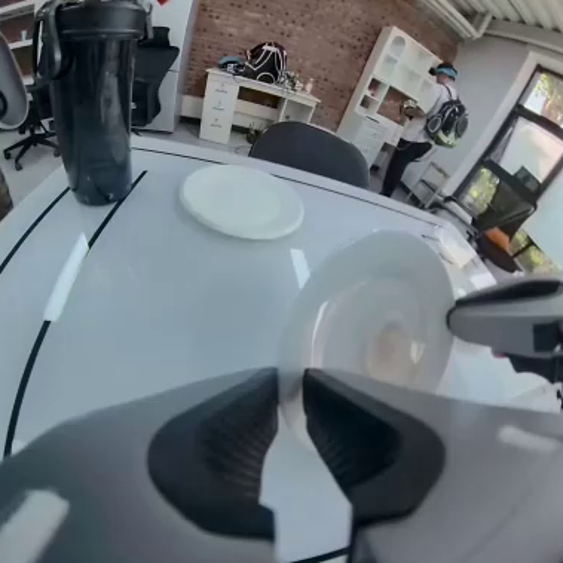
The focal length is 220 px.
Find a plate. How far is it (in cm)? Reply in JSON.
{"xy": [239, 201], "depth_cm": 27.3}
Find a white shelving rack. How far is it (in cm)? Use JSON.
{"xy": [397, 64], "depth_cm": 201.0}
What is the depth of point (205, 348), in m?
0.15
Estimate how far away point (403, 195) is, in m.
2.90
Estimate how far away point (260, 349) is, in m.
0.16
